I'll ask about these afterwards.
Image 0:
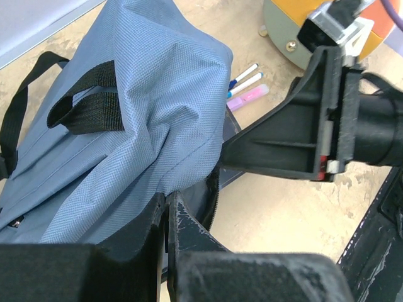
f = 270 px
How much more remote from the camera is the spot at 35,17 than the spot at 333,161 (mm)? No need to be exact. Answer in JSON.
{"answer_mm": 304}
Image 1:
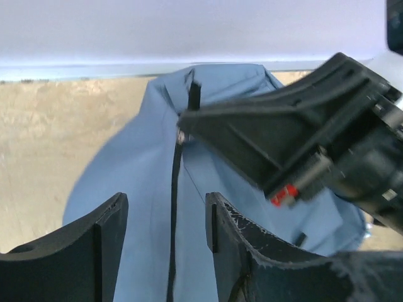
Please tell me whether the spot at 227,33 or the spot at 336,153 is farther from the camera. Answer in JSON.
{"answer": "spot at 227,33"}
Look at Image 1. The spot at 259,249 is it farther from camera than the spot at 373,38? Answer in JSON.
{"answer": false}
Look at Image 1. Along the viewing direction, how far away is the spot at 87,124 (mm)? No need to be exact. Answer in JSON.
{"answer_mm": 404}
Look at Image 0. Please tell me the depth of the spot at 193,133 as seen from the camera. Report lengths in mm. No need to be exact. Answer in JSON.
{"answer_mm": 142}
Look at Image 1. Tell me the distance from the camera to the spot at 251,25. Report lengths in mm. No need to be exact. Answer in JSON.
{"answer_mm": 471}
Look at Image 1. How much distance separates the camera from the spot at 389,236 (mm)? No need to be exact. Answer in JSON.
{"answer_mm": 516}
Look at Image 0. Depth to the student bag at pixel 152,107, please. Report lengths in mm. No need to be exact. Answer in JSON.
{"answer_mm": 142}
